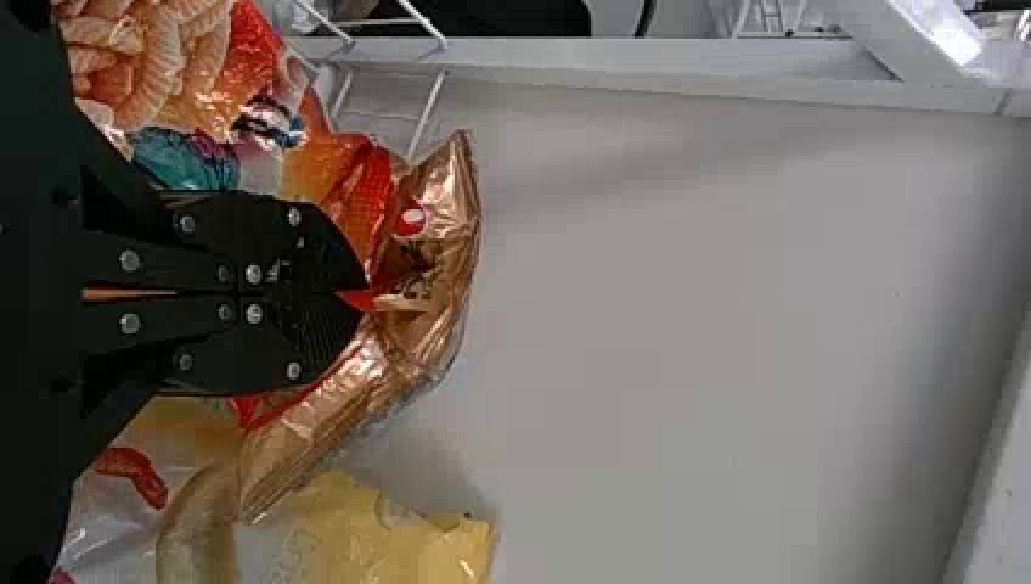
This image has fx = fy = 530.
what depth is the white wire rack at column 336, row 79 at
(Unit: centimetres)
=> 31.8 centimeters
